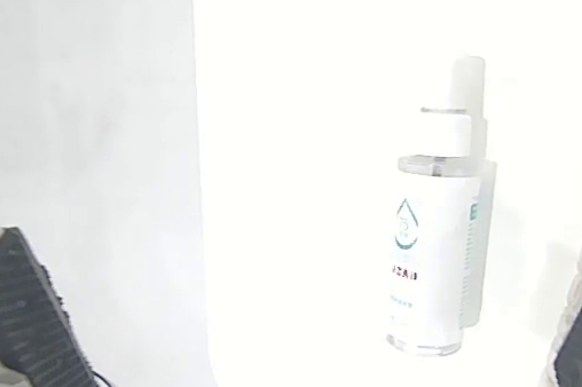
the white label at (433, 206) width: 3.6 cm.
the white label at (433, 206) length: 8.0 cm.
